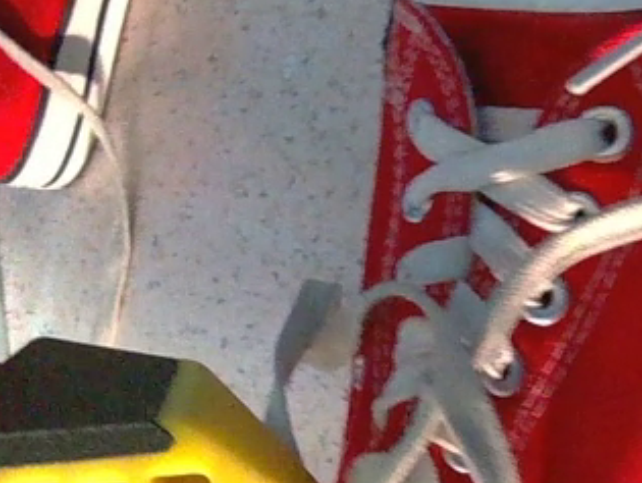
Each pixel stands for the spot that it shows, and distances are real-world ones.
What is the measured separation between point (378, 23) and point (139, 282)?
14.4 centimetres

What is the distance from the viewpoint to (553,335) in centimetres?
14.5

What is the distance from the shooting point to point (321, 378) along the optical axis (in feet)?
0.79

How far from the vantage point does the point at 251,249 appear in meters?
0.27

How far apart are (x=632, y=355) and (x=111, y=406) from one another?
9.0 cm

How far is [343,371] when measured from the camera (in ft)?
0.77

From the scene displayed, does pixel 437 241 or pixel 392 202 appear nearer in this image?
pixel 437 241

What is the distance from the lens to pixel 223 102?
280 mm

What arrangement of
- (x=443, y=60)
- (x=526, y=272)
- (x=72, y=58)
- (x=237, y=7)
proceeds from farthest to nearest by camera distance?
(x=72, y=58), (x=237, y=7), (x=443, y=60), (x=526, y=272)

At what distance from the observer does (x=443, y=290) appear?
5.93 inches

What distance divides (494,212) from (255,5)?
150mm

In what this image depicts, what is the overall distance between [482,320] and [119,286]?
213 millimetres

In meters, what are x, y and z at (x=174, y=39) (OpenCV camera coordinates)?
(-0.052, -0.073, 0.301)

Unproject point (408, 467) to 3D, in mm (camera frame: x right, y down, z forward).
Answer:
(15, 39, 133)

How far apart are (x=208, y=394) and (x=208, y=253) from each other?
0.455 ft

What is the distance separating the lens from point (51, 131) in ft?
1.06

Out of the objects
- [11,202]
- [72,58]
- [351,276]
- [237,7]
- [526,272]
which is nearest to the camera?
[526,272]

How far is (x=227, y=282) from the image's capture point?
0.906 feet

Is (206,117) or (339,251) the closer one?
(339,251)

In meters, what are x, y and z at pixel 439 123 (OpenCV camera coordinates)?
(0.023, -0.023, 0.157)

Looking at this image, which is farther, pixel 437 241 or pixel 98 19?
pixel 98 19

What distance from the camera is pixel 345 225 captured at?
9.28 inches

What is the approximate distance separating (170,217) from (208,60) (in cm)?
5.8
